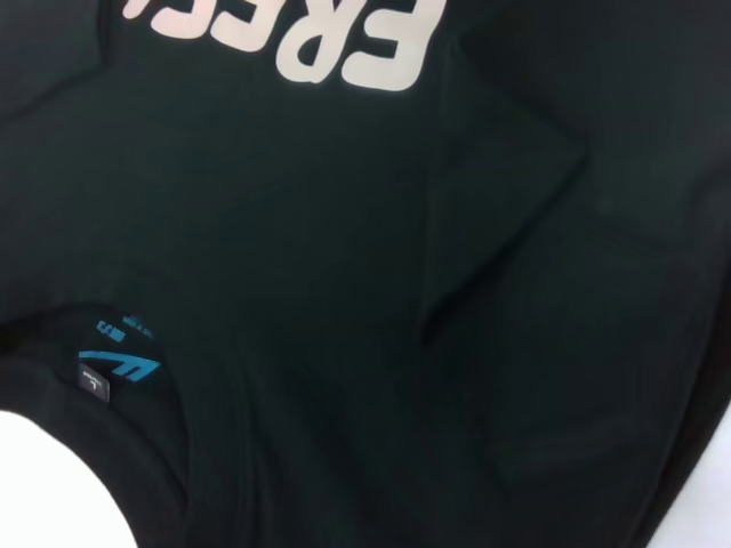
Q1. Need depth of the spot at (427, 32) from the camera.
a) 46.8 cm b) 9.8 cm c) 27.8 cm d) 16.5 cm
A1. c) 27.8 cm

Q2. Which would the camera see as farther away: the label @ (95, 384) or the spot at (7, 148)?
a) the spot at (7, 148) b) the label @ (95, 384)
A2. a) the spot at (7, 148)

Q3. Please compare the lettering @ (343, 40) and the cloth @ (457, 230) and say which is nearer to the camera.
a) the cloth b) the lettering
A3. a) the cloth

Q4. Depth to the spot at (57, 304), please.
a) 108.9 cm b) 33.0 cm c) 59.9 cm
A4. b) 33.0 cm

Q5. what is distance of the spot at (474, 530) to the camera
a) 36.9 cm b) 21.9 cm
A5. b) 21.9 cm

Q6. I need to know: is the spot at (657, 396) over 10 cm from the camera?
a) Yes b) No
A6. a) Yes

